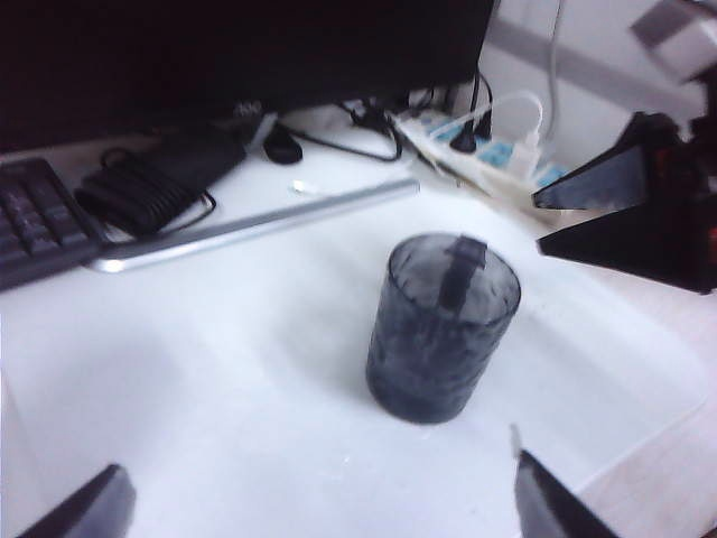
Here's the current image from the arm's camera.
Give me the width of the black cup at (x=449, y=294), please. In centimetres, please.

6.7 cm or so.

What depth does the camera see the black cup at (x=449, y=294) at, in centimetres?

The depth is 30.9 cm.

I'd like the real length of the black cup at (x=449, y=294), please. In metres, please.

0.116 m.

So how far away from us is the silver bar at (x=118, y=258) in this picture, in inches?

The camera is 14.7 in from the silver bar at (x=118, y=258).

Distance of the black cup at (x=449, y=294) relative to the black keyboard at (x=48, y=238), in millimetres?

My estimate is 276 mm.

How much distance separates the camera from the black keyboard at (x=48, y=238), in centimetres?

35.3 cm or so.

